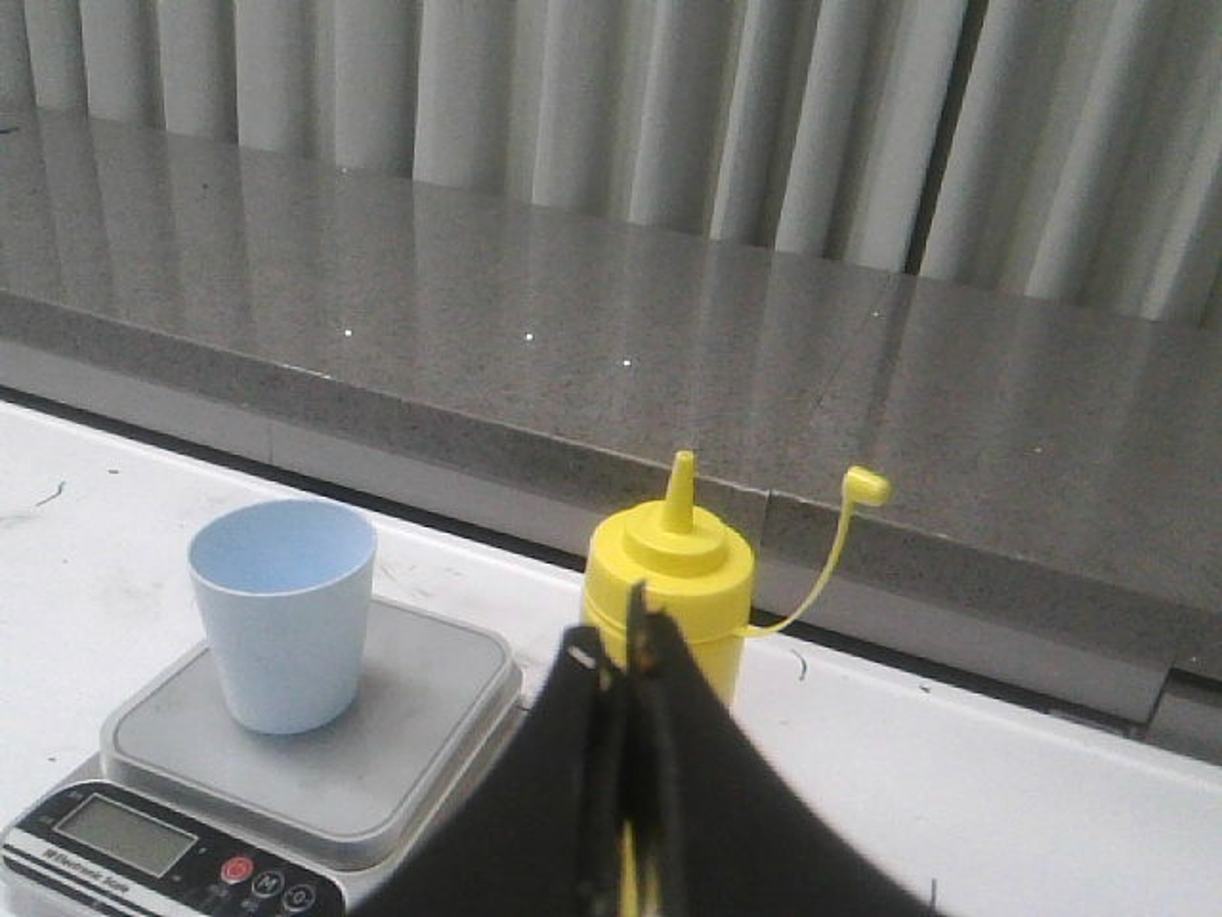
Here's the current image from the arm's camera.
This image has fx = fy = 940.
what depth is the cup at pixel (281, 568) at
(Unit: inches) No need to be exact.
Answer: about 17 inches
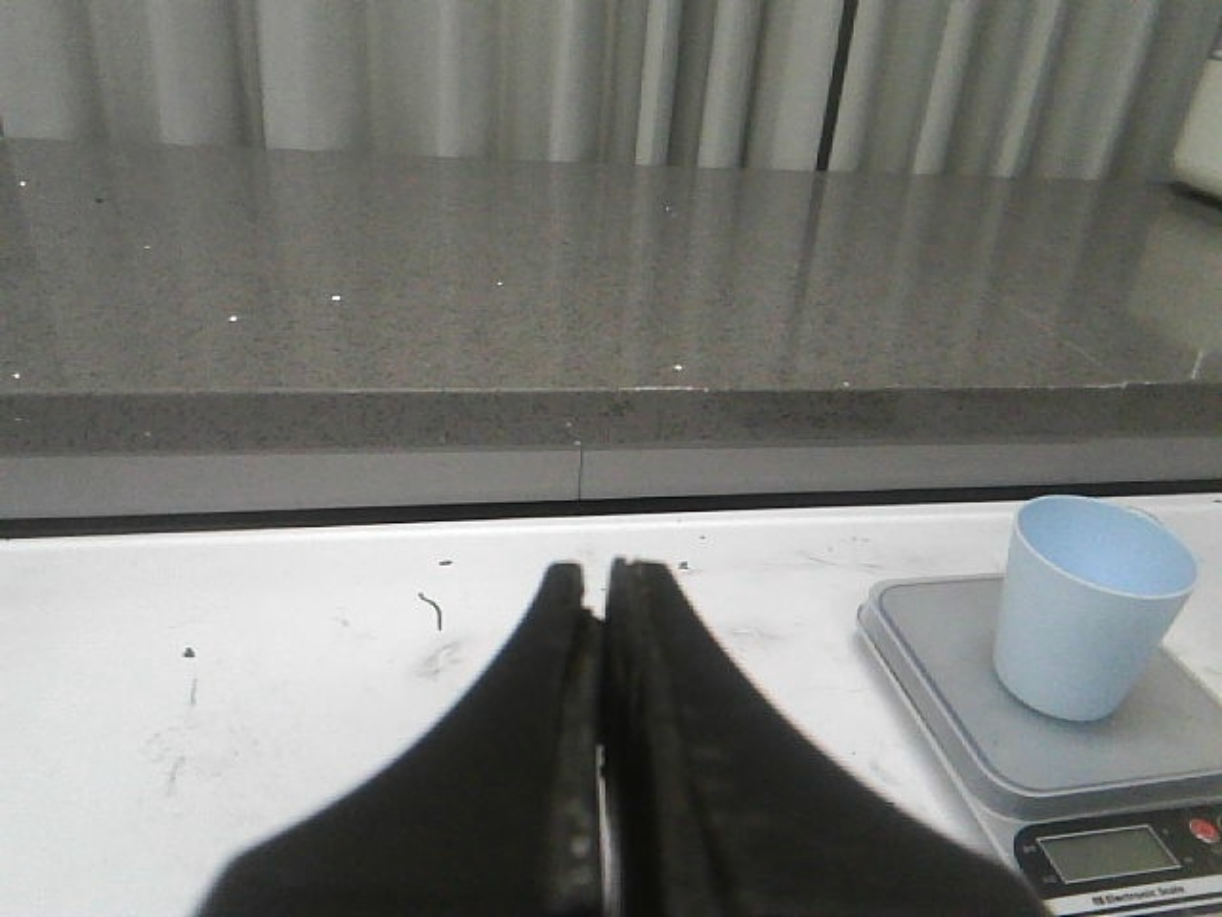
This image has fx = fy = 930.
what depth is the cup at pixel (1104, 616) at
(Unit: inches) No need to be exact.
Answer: about 15 inches
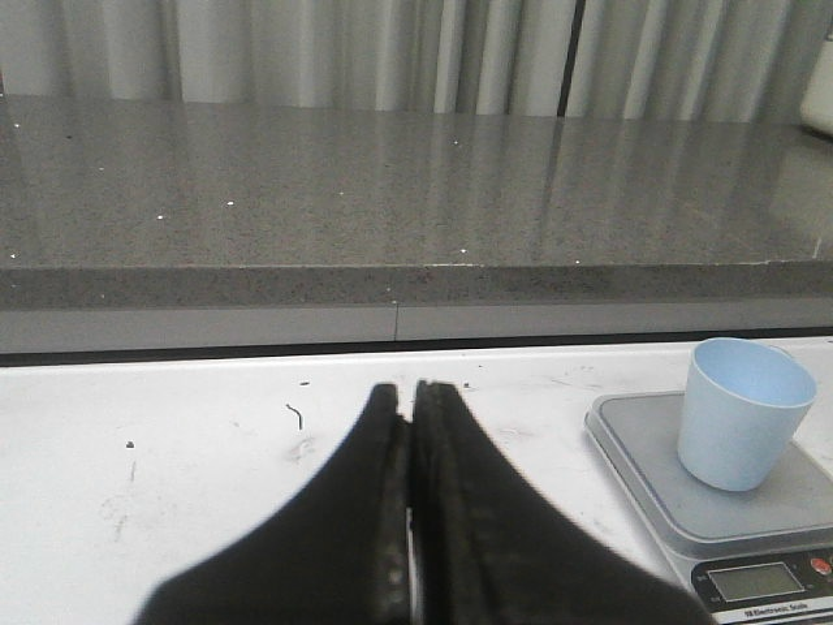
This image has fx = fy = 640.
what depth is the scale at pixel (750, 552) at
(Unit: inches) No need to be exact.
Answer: about 16 inches
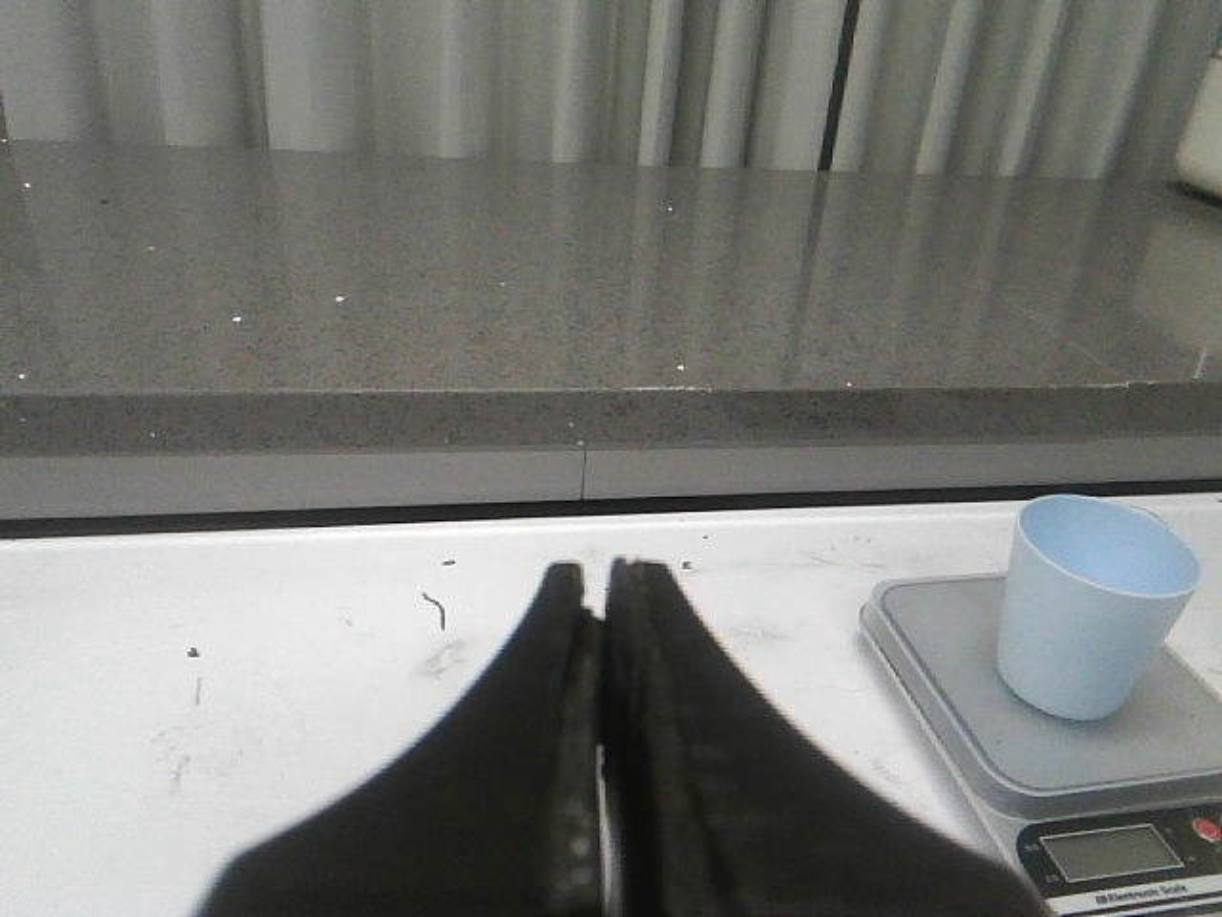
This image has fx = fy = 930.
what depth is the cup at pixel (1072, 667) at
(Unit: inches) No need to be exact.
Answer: about 16 inches
